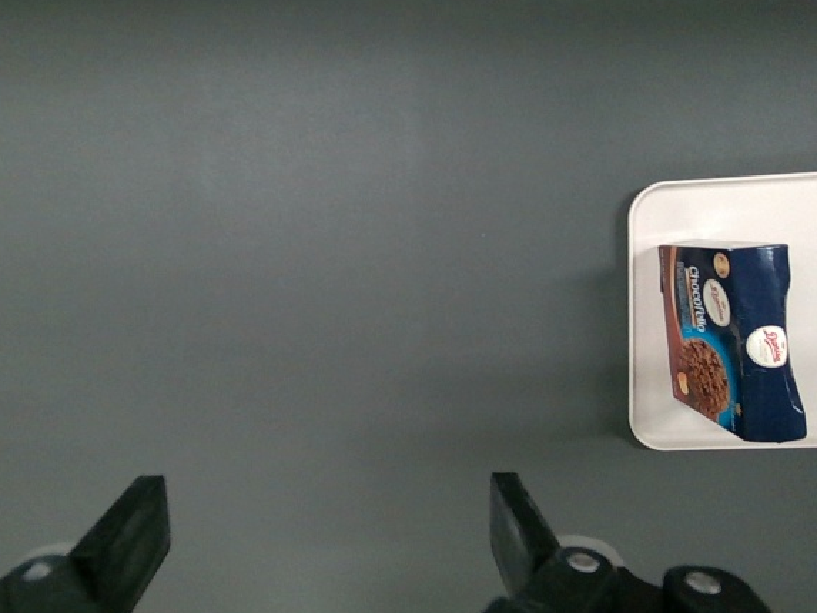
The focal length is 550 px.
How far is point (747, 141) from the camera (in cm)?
51.8
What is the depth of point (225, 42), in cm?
53.5
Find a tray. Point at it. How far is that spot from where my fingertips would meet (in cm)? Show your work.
Where the fingertips would meet: at (323, 474), depth ≈ 16.3 cm
Tray: at (762, 207), depth ≈ 51.9 cm
Forward = object depth − fingertip depth = 51.9 − 16.3 = 35.6 cm
Right of the fingertips ≈ 38.8 cm
Down from the fingertips ≈ -13.7 cm
Total distance = √(forward² + right² + down²) = √(35.6² + 38.8² + (-13.7)²) = 54.4 cm
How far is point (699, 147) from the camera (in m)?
0.521
